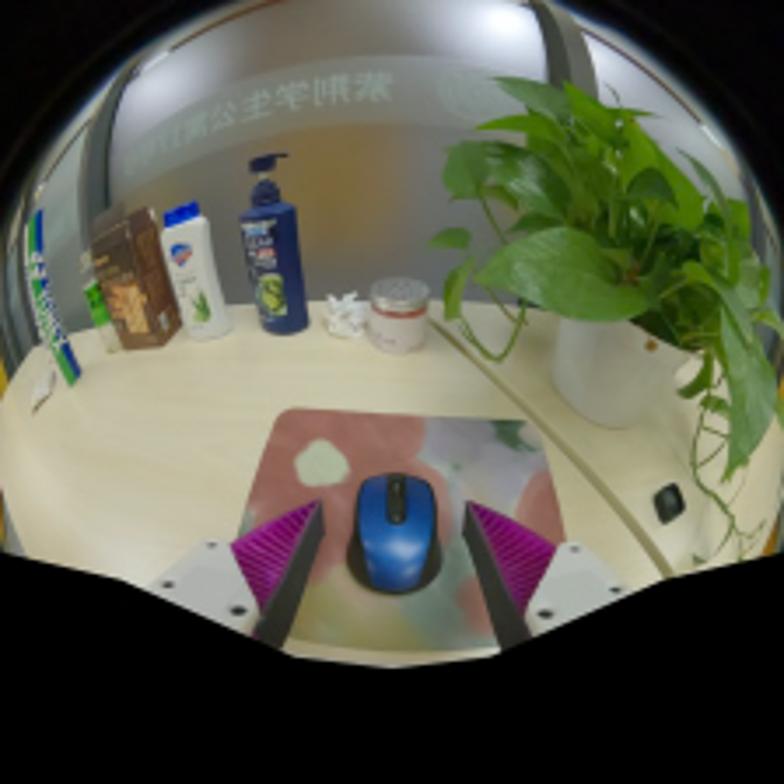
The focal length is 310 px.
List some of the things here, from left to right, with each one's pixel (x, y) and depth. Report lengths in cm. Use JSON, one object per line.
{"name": "white bottle with blue cap", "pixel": [201, 302], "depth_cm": 34.7}
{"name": "dark blue pump bottle", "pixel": [271, 257], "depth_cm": 31.1}
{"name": "floral mouse pad", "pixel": [323, 456], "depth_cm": 25.5}
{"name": "crumpled white tissue", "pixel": [348, 313], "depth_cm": 38.3}
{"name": "blue computer mouse", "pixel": [393, 544], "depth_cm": 17.0}
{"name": "glass jar", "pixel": [400, 306], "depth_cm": 32.6}

